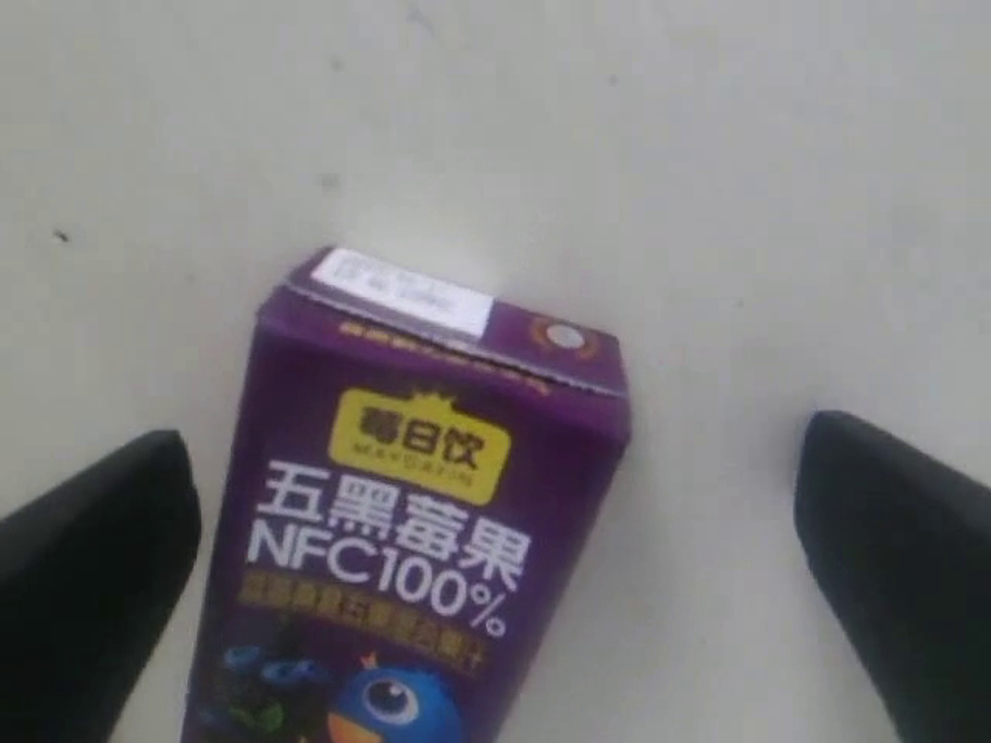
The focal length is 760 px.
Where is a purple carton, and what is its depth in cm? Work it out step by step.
Location: (431, 440)
Edges: (228, 488), (578, 554)
Apparent size = sqrt((578 - 228)^2 + (554 - 488)^2) = 356 px
Actual size: about 5.2 cm
Depth = focal length * actual size / apparent size = 760 * 5.2 / 356 = 11.1 cm
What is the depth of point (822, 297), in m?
0.125
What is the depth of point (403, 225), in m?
0.129
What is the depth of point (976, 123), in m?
0.113
